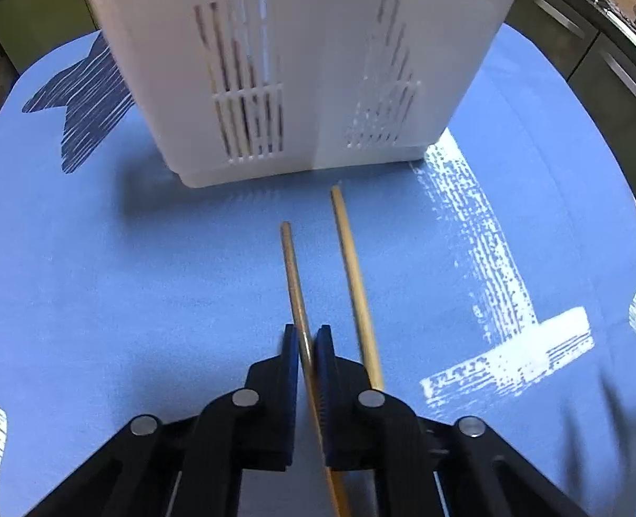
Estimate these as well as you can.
> is the blue tablecloth at [98, 291] more distant from the lens than the white slotted utensil holder at [303, 43]
yes
> What is the distance between the camera and the spot at pixel [346, 29]?
3.2 in
> How far off is the spot at pixel [244, 26] from whoever took this picture?
2.9 in
> Is the spot at pixel [195, 405] at less than 8.8 in from the camera?
yes
> If I drew a straight line from the blue tablecloth at [98, 291] to the white slotted utensil holder at [303, 43], how long would it be?
5.4 in
> Which is farther away in this picture, the spot at pixel [294, 52] or the spot at pixel [51, 392]?
the spot at pixel [51, 392]
